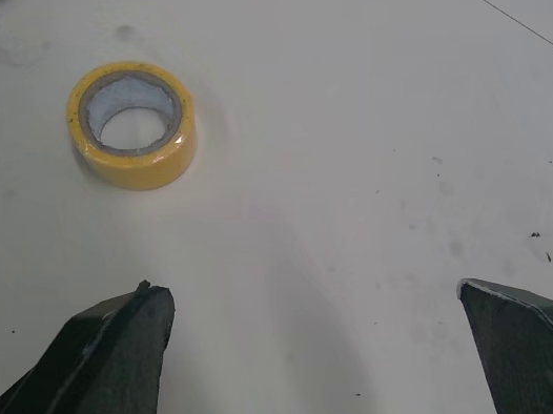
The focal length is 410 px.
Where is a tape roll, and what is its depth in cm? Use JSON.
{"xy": [119, 86], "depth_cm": 14.7}
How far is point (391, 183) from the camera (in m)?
0.160
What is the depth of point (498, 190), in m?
0.167
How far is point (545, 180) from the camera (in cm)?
17.3
